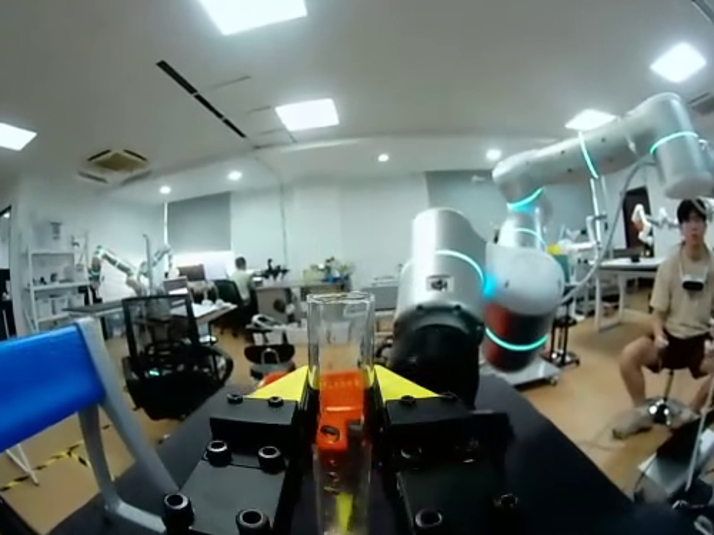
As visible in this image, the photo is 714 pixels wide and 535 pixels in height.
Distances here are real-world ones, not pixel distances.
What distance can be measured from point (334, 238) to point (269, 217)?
47.77 inches

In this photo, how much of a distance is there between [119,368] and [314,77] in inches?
141.22

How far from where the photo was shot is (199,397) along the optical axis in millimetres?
1199

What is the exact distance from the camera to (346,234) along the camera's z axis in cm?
511.8

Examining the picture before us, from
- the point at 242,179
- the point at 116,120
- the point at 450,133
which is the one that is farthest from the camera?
the point at 242,179

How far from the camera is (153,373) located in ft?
4.383

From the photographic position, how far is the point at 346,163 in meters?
4.533

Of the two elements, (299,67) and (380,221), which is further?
(380,221)

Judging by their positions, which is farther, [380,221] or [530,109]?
[380,221]

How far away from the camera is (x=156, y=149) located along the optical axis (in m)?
2.977

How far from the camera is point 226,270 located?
16.412 ft

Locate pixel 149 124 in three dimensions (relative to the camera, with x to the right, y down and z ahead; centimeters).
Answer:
(-216.3, -149.1, 237.0)

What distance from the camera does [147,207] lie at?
488.5cm

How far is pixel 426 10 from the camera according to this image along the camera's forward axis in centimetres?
145.3

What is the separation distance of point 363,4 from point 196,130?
2.361 meters

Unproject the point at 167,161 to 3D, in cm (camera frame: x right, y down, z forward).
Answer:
(-264.8, -147.8, 348.0)

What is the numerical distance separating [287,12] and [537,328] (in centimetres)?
203.2
